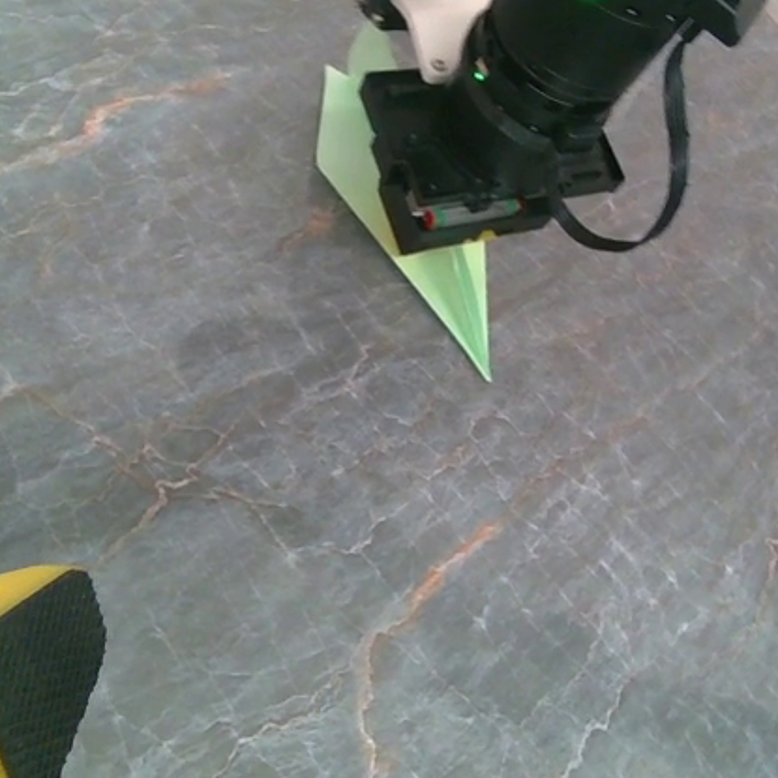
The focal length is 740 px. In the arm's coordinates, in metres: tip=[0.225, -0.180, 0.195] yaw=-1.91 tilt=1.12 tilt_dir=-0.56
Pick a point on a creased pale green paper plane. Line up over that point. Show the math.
Creased pale green paper plane: at (448, 276)
Spot straight below the gripper: (217, 750)
Offset right in the image ≈ 0.073 m
Offset up in the image ≈ 0.207 m
Image right, in the arm's axes = (cos(yaw), sin(yaw)) = (cos(-1.91), sin(-1.91)) = (-0.333, -0.943)
Image up, in the arm's axes = (-sin(yaw), cos(yaw)) = (0.943, -0.333)
Move = offset right · image right + offset up · image up = 0.073 · (-0.333, -0.943) + 0.207 · (0.943, -0.333) = (0.171, -0.138) m
Target = tip + move = (0.225, -0.180) + (0.171, -0.138) = (0.396, -0.318) m
Length of the move = √(0.171² + (-0.138)²) = 0.220 m
Lined up before moving (within 0.02 m)? 0.220 ≥ 0.02, so no
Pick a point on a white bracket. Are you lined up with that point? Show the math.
White bracket: at (441, 8)
Spot straight below the gripper: (217, 750)
Offset right in the image ≈ 0.026 m
Offset up in the image ≈ 0.258 m
Image right, in the arm's axes = (cos(yaw), sin(yaw)) = (cos(-1.91), sin(-1.91)) = (-0.333, -0.943)
Image up, in the arm's axes = (-sin(yaw), cos(yaw)) = (0.943, -0.333)
Move = offset right · image right + offset up · image up = 0.026 · (-0.333, -0.943) + 0.258 · (0.943, -0.333) = (0.235, -0.110) m
Target = tip + move = (0.225, -0.180) + (0.235, -0.110) = (0.460, -0.290) m
Length of the move = √(0.235² + (-0.110)²) = 0.259 m
Lined up (within 0.02 m)? 0.259 ≥ 0.02, so no
